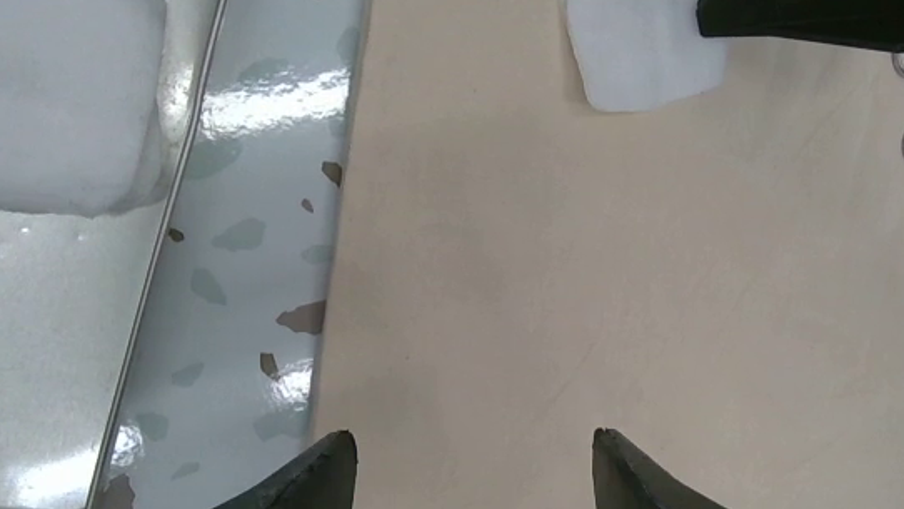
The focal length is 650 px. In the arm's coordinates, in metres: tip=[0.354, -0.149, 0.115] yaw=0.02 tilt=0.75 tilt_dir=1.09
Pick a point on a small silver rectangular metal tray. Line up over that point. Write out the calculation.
Small silver rectangular metal tray: pixel (57, 284)
Spot straight below the gripper: (373, 348)
Error right in the picture ≈ -0.094 m
Error up in the picture ≈ 0.028 m
Picture right, in the arm's axes = (cos(yaw), sin(yaw)) = (cos(0.02), sin(0.02)) = (1.000, 0.020)
Picture up, in the arm's axes = (-sin(yaw), cos(yaw)) = (-0.020, 1.000)
Move = error right × picture right + error up × picture up = -0.094 × (1.000, 0.020) + 0.028 × (-0.020, 1.000) = (-0.095, 0.026) m
Target = tip + move = (0.354, -0.149) + (-0.095, 0.026) = (0.259, -0.123) m
Distance to move = √((-0.095)² + 0.026²) = 0.098 m
Lined up to begin with (within 0.02 m)? 0.098 ≥ 0.02, so no
